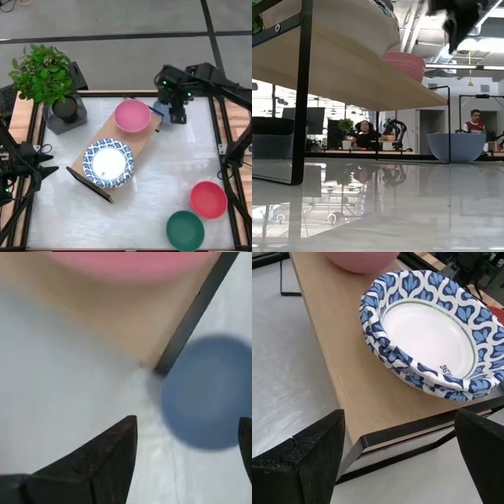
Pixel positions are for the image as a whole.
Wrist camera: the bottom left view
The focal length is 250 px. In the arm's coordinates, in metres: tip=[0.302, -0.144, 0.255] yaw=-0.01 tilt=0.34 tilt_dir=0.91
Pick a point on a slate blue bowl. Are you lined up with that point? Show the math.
Slate blue bowl: pixel (216, 395)
Going straight down, the gripper lands at: (133, 380)
Error right in the image ≈ 0.132 m
Error up in the image ≈ -0.026 m
Image right, in the arm's axes = (cos(yaw), sin(yaw)) = (cos(-0.01), sin(-0.01)) = (1.000, -0.010)
Image up, in the arm's axes = (-sin(yaw), cos(yaw)) = (0.010, 1.000)
Move = error right · image right + error up · image up = 0.132 · (1.000, -0.010) + (-0.026) · (0.010, 1.000) = (0.132, -0.027) m
Goal = tip + move = (0.302, -0.144) + (0.132, -0.027) = (0.434, -0.171) m
Length of the move = √(0.132² + (-0.027)²) = 0.135 m
Lined up (within 0.02 m)? 0.135 ≥ 0.02, so no
